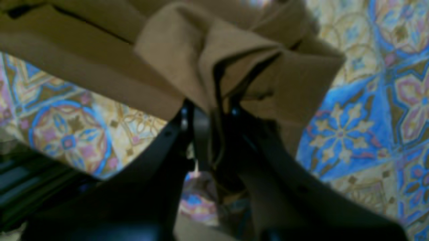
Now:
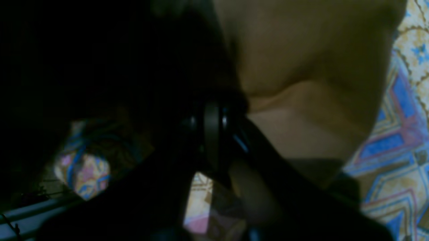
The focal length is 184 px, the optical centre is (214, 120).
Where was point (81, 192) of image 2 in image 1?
[45, 151]
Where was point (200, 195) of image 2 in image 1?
hidden
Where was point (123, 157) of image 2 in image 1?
[84, 120]
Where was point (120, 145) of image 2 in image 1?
[80, 110]
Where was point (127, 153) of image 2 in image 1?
[88, 116]
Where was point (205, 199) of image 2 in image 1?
hidden
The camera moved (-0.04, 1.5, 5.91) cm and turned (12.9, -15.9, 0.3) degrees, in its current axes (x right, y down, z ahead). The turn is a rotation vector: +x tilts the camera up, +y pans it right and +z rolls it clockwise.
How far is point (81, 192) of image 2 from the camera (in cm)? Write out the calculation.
Match in image 1: (45, 151)
Lens distortion: small
Without the rotation = (45, 151) rotated by (-12.9, 15.9, -0.3) degrees = (115, 187)
Shift in x = 115 - 81 = 34 px
Pixels from centre = 115 - 214 = -99 px
Depth = (focal length * move right - pixels from centre * move ahead) / shift = (184 * (-0.04) - (-99) * 5.91) / 34 = (-7.36 - (-585.09)) / 34 = 577.73 / 34 = 17.0 cm
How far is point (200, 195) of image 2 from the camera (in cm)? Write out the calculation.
Match in image 1: hidden, so can't triangulate
Estimated depth: about 13.4 cm
